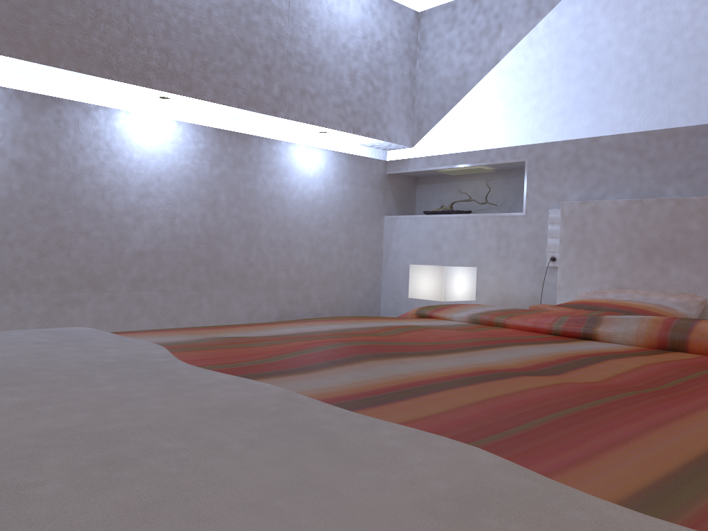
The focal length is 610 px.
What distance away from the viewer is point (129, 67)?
2.57m

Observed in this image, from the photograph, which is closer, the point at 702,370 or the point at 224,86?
the point at 702,370

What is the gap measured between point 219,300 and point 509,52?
80.0 inches

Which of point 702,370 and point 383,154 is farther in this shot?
point 383,154

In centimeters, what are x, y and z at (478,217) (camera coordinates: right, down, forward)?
(70, -27, 343)

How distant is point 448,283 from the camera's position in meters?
2.94

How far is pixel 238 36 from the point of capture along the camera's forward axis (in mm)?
2916

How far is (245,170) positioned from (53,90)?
98 centimetres

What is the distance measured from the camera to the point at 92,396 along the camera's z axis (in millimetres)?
765

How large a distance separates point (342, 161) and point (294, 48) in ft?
2.54

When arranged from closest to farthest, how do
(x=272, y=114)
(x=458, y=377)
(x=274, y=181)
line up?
(x=458, y=377)
(x=272, y=114)
(x=274, y=181)

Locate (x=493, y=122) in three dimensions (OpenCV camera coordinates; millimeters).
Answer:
(766, -785, 3371)

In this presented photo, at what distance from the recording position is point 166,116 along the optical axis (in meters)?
2.92

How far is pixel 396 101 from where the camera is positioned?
3.68m

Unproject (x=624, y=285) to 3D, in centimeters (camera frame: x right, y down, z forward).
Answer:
(121, 9, 273)

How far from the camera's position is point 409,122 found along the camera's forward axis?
3.76 m

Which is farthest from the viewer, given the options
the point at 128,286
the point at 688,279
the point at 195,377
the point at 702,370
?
the point at 128,286

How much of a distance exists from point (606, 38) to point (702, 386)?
234cm

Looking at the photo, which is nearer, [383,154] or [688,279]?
[688,279]

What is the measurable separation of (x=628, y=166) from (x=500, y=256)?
799mm

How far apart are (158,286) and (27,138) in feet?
2.79

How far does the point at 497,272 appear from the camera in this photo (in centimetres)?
334

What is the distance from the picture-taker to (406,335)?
1.64 meters
